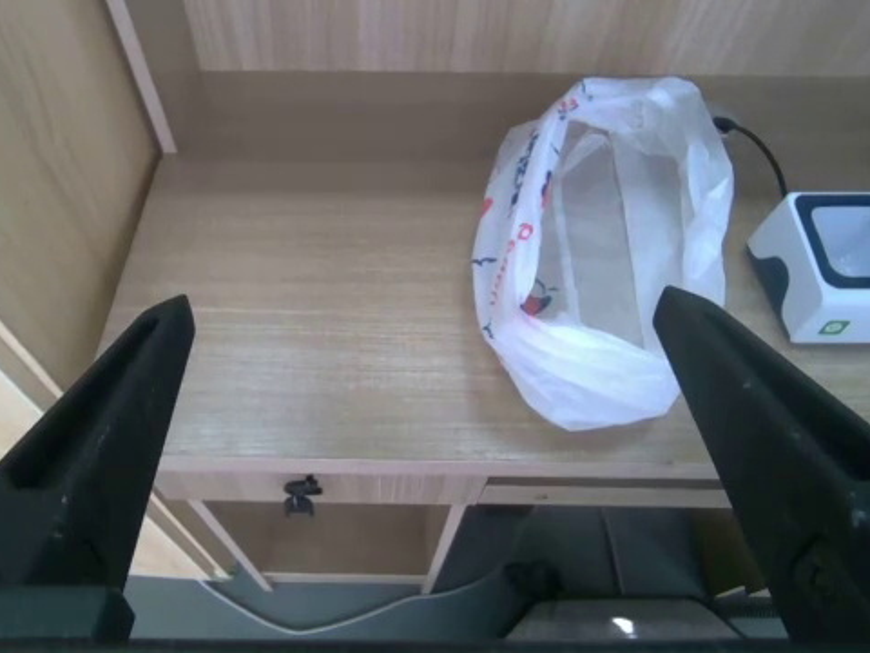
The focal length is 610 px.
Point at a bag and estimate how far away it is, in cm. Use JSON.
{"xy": [609, 187], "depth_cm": 57.7}
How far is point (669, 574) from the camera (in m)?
1.057
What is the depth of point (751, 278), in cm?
52.7
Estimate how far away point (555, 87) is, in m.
0.677
